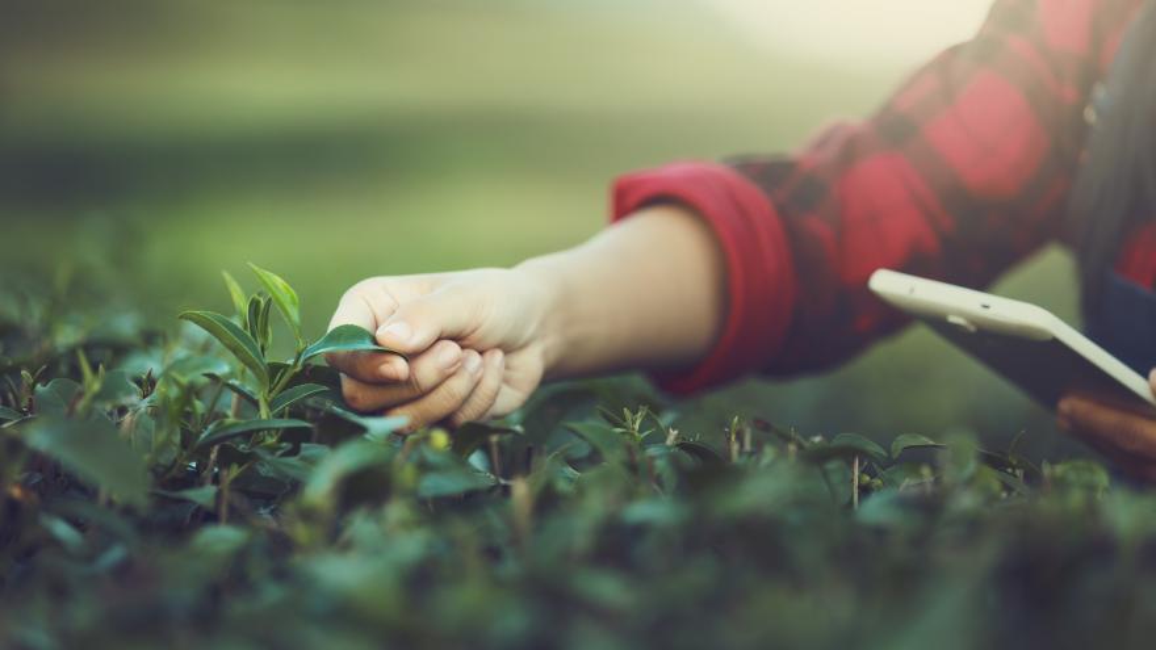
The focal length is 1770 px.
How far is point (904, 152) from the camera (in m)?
0.996
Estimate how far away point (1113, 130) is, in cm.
89.6
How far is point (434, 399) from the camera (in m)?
0.730
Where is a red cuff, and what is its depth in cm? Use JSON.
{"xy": [744, 263], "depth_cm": 93.5}
